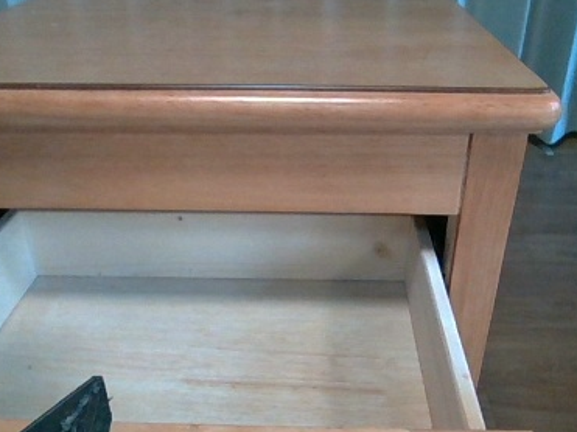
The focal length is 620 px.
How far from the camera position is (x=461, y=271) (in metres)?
0.453

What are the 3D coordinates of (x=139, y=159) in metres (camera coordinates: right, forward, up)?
(-0.100, 0.421, 0.038)

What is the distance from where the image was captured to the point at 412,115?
389 mm

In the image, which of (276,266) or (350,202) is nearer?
(350,202)

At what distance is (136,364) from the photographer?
452 mm

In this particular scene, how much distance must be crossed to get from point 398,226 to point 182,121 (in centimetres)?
20.3

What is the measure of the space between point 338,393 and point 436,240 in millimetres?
143

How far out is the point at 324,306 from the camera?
50.3 centimetres

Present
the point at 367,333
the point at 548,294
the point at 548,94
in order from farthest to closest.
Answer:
the point at 548,294, the point at 367,333, the point at 548,94

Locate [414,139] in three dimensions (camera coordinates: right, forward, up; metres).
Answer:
(0.082, 0.405, 0.050)

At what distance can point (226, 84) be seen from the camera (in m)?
0.399

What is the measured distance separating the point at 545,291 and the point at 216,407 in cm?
74.2

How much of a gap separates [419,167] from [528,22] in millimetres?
1160

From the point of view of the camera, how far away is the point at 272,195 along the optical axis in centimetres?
43.0

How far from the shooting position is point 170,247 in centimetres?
53.0

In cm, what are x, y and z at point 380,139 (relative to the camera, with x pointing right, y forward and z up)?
(6.0, 40.6, 5.0)

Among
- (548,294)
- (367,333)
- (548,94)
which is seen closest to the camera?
(548,94)

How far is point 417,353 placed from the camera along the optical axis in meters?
0.449

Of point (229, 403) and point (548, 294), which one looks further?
point (548, 294)

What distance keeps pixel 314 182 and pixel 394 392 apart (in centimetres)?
15.5

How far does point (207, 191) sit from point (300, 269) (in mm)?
136

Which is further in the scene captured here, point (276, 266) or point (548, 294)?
point (548, 294)

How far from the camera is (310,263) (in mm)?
529
